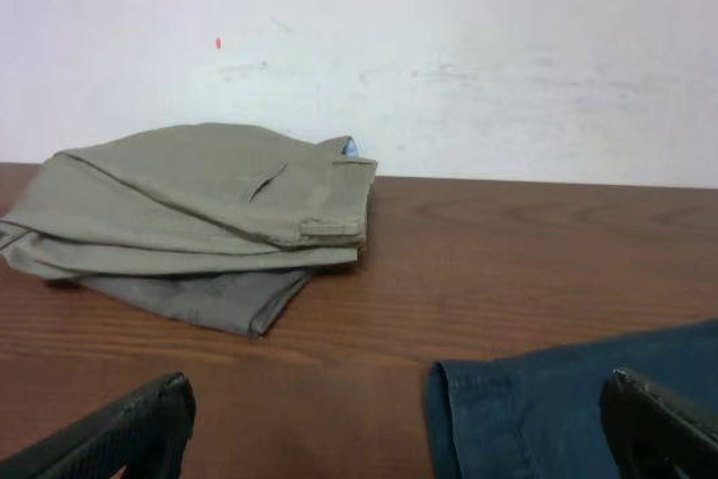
(1) How far are the gripper fingertips from the pale grey garment near column 205, row 198, in m?
Solution: 0.345
